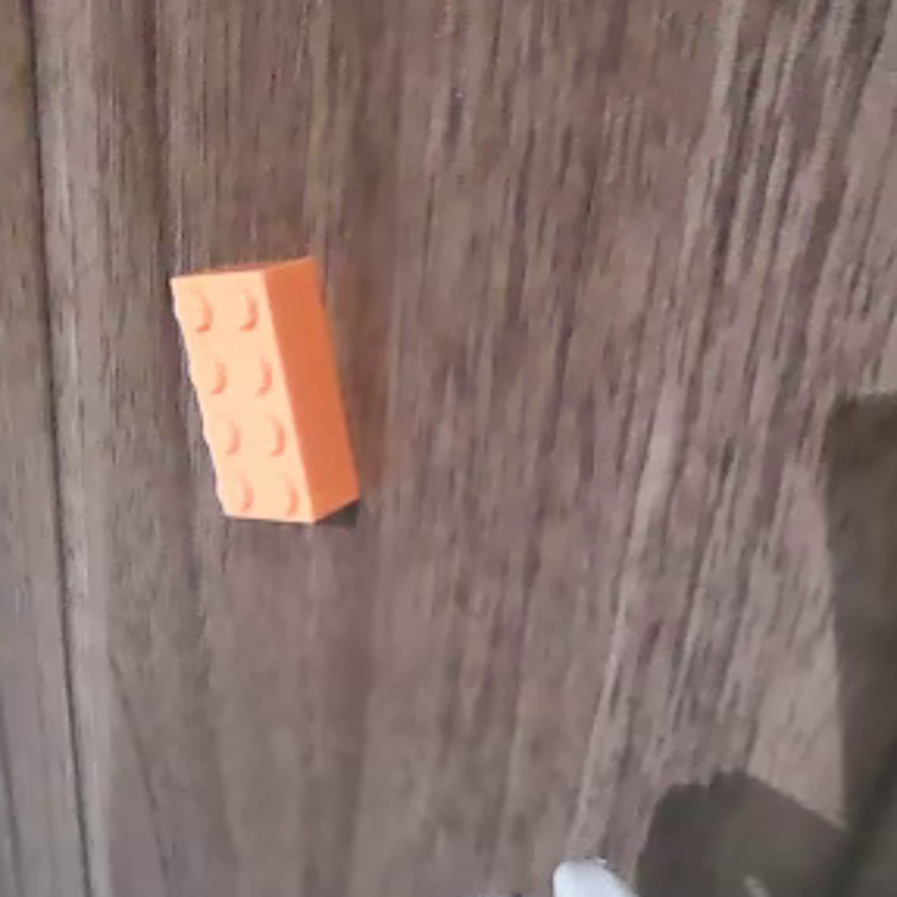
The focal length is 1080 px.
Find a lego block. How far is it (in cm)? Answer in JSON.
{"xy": [264, 389], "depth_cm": 14.2}
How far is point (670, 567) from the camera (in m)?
0.127
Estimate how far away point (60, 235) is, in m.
0.175
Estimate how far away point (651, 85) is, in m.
0.111
